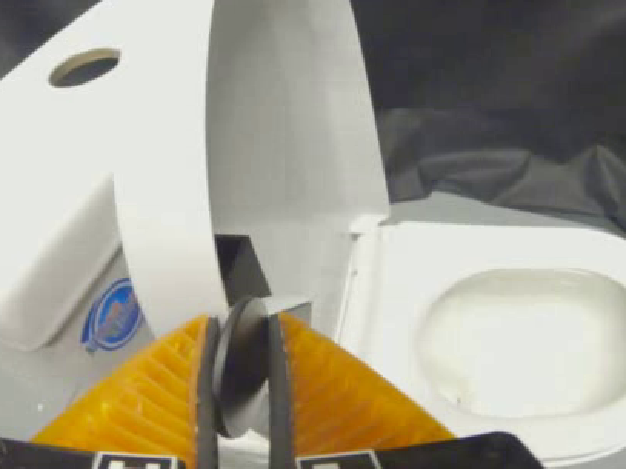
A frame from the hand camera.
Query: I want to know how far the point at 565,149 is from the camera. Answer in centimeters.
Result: 104.3 centimeters.
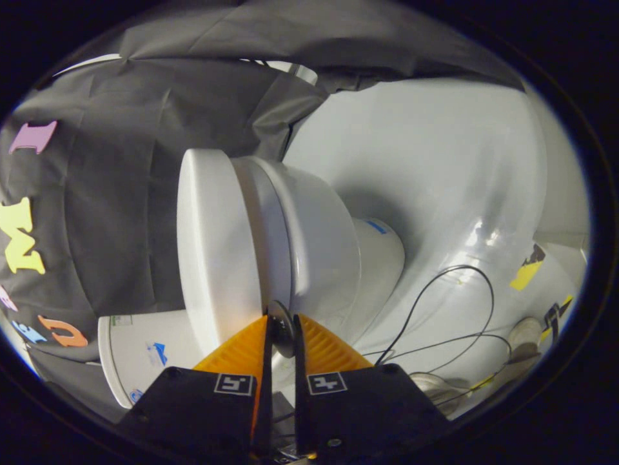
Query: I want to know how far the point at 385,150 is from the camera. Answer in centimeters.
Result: 51.2 centimeters.
